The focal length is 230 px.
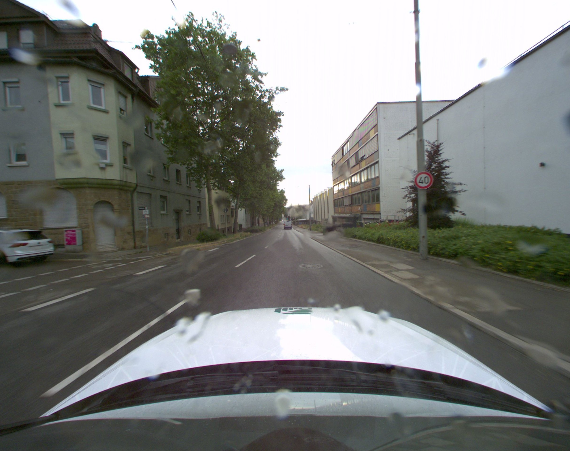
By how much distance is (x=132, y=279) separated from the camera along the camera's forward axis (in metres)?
6.96

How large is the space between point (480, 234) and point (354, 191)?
109 ft

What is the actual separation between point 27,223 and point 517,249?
2300cm

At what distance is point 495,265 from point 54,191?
21545 mm

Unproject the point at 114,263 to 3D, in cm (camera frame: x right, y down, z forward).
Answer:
(-800, 176, 1104)

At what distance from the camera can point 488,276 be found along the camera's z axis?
17.3 feet

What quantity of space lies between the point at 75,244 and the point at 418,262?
18.0m

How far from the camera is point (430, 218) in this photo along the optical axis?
12.9m

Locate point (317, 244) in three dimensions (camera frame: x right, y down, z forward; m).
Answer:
(2.30, 1.26, 15.89)

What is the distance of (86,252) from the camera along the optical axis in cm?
1426

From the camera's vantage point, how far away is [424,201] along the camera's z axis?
12744 mm

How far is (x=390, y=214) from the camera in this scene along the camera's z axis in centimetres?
2866

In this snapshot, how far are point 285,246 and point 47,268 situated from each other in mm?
11272

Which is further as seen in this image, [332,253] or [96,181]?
[96,181]

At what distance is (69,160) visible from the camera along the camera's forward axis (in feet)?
45.1

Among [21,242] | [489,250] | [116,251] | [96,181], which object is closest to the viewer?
[489,250]

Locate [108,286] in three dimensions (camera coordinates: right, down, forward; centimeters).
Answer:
(-468, 159, 626)

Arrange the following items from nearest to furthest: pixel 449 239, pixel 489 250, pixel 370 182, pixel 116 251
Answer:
pixel 489 250 < pixel 449 239 < pixel 116 251 < pixel 370 182

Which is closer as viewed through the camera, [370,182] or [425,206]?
[425,206]

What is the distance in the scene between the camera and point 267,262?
8.96 metres

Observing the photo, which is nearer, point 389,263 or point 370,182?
point 389,263

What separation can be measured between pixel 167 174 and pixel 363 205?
2656 cm

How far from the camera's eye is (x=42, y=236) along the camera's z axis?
36.9ft
